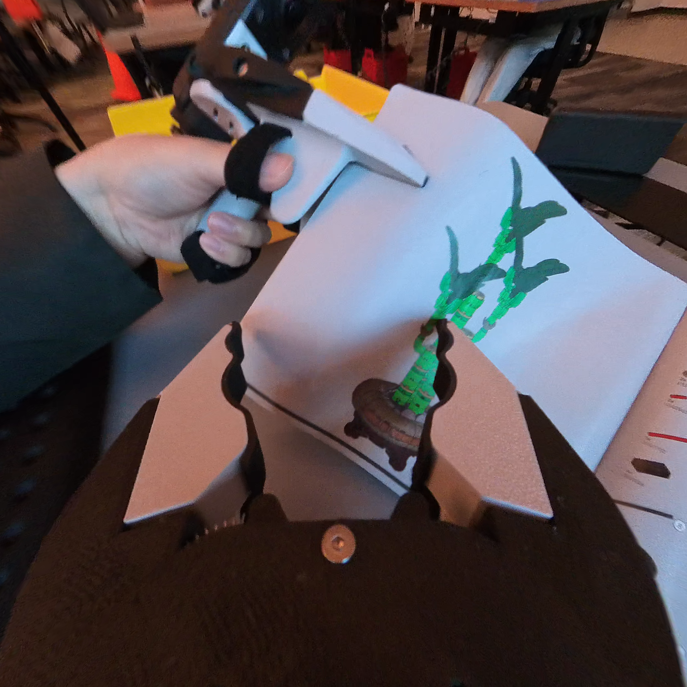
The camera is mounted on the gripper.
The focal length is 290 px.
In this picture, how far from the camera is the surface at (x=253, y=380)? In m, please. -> It's 0.150 m away.
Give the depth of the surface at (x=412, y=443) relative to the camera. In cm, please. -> Estimated at 14.2 cm.
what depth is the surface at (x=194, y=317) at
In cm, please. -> Maybe 26.4 cm.
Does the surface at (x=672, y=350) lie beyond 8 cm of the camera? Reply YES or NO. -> YES.
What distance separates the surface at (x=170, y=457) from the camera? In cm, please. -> 6.9 cm from the camera.
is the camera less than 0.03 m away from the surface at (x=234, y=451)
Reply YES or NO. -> NO.
